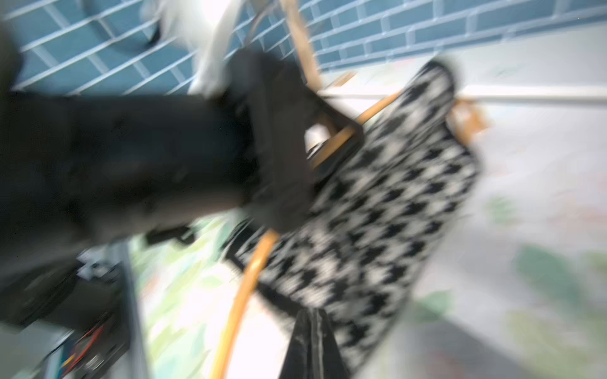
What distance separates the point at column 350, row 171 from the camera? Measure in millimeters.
The camera is 151 mm from the point at column 350, row 171.
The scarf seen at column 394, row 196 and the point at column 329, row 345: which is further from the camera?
I think the scarf seen at column 394, row 196.
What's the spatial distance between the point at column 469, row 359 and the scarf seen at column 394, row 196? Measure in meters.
Just about 0.121 m.
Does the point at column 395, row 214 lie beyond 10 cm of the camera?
Yes.
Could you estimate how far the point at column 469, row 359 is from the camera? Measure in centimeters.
14.4 cm from the camera.
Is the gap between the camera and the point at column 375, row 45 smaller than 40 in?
Yes.
